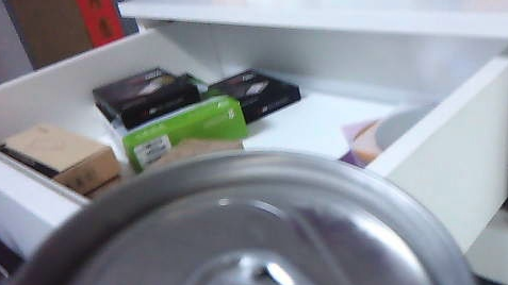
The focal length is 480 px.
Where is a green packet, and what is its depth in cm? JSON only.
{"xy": [213, 119], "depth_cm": 58.0}
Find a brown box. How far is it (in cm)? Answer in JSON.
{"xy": [74, 160], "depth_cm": 47.7}
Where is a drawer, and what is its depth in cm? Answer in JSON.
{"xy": [453, 162], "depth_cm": 36.2}
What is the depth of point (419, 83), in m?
0.57
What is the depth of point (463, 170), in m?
0.38
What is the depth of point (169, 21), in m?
0.72
